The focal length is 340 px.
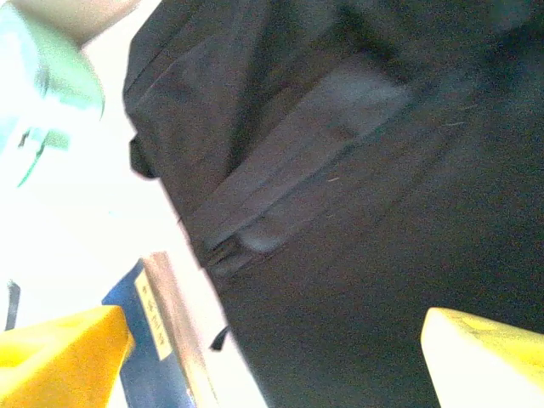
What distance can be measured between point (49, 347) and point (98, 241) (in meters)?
0.430

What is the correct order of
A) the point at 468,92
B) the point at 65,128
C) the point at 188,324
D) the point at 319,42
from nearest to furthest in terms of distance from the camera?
the point at 468,92 → the point at 319,42 → the point at 188,324 → the point at 65,128

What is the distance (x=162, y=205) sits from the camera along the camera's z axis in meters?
0.389

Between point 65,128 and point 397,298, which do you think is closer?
point 397,298

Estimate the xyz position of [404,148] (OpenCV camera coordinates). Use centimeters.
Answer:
(8.3, -3.5, 20.7)

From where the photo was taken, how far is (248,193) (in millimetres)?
250

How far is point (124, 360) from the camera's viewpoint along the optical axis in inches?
15.21

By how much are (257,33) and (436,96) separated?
13.3cm

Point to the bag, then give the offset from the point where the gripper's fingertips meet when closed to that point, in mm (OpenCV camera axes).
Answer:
(357,213), offset (56, -27, 126)

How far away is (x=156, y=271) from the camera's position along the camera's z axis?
1.242 feet

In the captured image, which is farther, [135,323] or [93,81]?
[93,81]

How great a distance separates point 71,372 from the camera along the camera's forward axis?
0.071 metres

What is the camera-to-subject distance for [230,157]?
263 millimetres

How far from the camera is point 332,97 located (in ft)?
0.699

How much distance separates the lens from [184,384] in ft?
1.057

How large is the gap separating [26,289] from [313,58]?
598 millimetres

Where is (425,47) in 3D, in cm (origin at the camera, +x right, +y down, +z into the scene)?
(9.1, -9.2, 19.4)

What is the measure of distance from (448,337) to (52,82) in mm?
502
